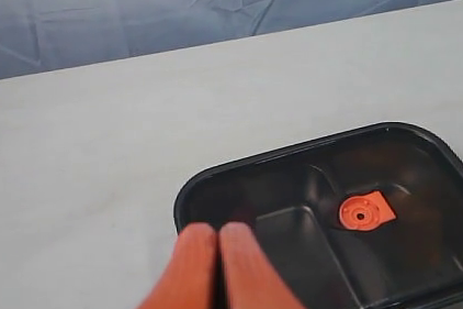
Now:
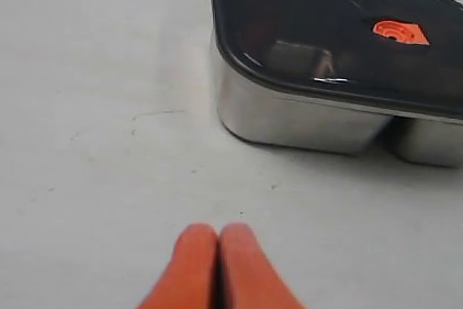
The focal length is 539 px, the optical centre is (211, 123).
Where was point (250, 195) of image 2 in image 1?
out of view
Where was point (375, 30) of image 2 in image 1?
[341, 215]
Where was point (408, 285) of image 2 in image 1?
out of view
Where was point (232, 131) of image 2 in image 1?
out of view
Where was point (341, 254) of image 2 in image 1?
out of view
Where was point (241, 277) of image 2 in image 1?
on the gripper
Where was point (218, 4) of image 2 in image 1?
hidden
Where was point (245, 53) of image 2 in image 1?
out of view
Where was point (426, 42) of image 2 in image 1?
[392, 214]
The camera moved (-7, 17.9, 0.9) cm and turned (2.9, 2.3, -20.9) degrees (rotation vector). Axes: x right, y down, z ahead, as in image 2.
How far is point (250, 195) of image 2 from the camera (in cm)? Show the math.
Same point in image 1: out of view, so can't triangulate
Estimated depth ≈ 33.0 cm
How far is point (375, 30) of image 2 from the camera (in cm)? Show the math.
Same point in image 1: (341, 215)
Lens distortion: small
With the camera's turn undone = (341, 215) rotated by (-2.9, -2.3, 20.9) degrees = (274, 279)
Shift in y = 279 - 30 = 249 px
Pixels from centre = 279 - 123 = 156 px
Depth = (focal length · move down - pixels from centre · move ahead) / shift = (539 · 17.9 - 156 · 0.9) / 249 = (9648.1 - 140.4) / 249 = 9507.7 / 249 = 38.2 cm
